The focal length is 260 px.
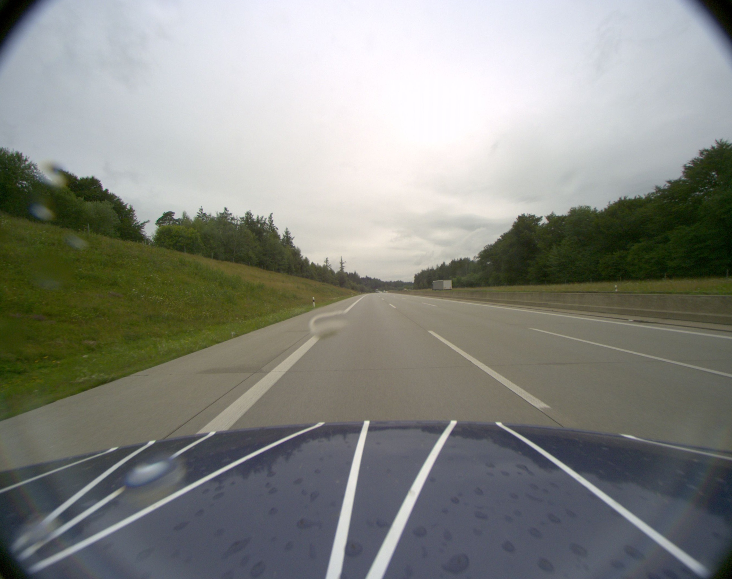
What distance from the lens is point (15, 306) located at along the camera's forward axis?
8.47m

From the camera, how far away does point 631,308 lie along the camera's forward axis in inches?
439

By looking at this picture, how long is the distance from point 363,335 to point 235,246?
6333 centimetres

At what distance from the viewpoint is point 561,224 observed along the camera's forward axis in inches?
2568

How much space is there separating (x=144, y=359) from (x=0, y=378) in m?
2.59

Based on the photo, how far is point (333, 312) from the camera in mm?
19415

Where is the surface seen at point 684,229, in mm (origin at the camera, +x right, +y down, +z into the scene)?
(43932, -8765, 35665)

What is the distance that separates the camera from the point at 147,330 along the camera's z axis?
1065 centimetres

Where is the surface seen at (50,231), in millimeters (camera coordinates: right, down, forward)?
(-22706, -4326, 18434)

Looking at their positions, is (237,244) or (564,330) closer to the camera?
(564,330)

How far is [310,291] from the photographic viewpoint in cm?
5032

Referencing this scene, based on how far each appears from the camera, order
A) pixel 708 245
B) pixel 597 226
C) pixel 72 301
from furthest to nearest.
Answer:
pixel 597 226
pixel 708 245
pixel 72 301

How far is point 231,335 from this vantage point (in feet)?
32.3

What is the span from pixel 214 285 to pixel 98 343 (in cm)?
1534

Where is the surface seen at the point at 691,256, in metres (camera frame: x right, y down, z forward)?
(44.58, -4.90, 35.33)

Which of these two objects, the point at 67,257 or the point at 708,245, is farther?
the point at 708,245

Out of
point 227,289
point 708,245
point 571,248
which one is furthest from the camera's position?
point 571,248

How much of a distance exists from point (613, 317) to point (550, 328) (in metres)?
4.92

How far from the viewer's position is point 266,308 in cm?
2173

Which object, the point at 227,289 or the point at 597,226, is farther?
the point at 597,226

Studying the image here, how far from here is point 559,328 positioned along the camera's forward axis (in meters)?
9.52

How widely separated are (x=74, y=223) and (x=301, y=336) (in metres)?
42.8

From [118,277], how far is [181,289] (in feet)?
13.4
